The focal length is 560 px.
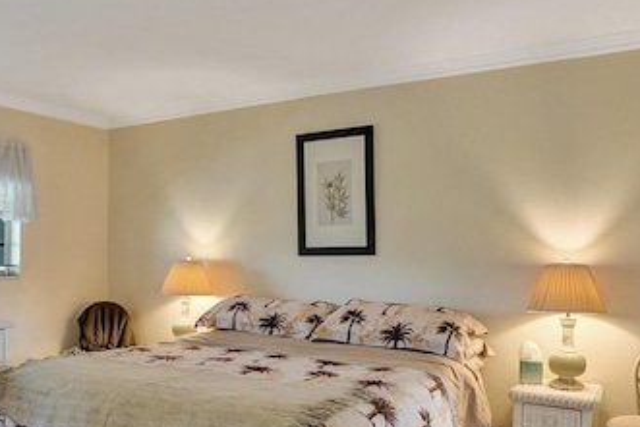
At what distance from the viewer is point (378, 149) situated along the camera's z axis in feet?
12.7

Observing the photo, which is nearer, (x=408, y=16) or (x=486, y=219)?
(x=408, y=16)

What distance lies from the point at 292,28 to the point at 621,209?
6.71ft

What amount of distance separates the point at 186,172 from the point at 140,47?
4.85 feet

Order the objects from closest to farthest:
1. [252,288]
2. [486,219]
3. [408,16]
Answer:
[408,16] → [486,219] → [252,288]

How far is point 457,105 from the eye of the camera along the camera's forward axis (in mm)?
3645

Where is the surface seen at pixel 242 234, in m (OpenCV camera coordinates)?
(-0.61, 0.18, 4.34)

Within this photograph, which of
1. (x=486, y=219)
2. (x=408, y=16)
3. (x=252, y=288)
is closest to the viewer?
(x=408, y=16)

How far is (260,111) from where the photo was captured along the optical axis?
4324 millimetres

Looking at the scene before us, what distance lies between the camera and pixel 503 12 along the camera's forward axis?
2.94m

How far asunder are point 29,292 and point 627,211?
4098 millimetres

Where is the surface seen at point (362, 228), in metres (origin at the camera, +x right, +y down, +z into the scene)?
(0.28, 0.12, 3.87)

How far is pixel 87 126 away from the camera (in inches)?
190

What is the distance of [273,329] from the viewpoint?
3.57 metres

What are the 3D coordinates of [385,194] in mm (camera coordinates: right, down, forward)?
(429, -117, 3826)

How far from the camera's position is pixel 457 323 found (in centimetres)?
315

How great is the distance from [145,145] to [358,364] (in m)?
2.92

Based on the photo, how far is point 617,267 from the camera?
320cm

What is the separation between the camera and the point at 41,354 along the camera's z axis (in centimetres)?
427

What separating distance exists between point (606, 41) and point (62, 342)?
14.2 feet

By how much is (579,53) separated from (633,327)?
1.55 m

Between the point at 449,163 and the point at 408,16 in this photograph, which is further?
the point at 449,163

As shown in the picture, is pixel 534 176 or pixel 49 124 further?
pixel 49 124
